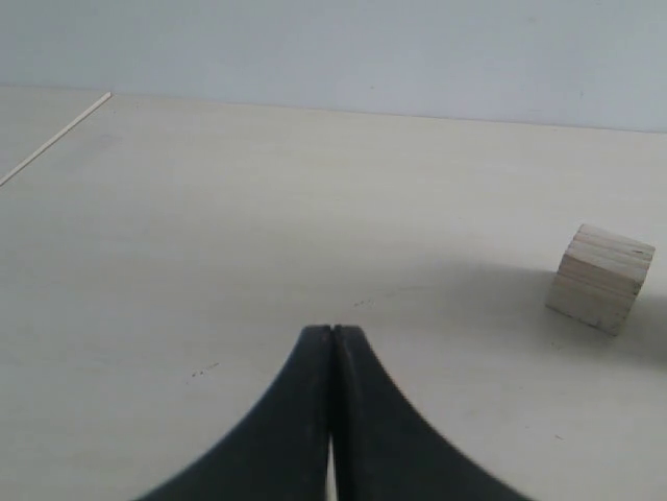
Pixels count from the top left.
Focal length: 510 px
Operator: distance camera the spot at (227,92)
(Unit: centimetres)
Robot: Estimated at 67.2 cm.
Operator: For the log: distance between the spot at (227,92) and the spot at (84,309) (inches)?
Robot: Close to 15.2 in.
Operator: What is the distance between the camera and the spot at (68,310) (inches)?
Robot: Estimated at 14.4 in.
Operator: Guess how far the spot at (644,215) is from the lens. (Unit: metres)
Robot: 0.486 m.
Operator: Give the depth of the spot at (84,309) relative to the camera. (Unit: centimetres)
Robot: Roughly 36.8 cm.
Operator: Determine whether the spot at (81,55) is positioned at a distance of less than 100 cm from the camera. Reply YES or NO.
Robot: YES
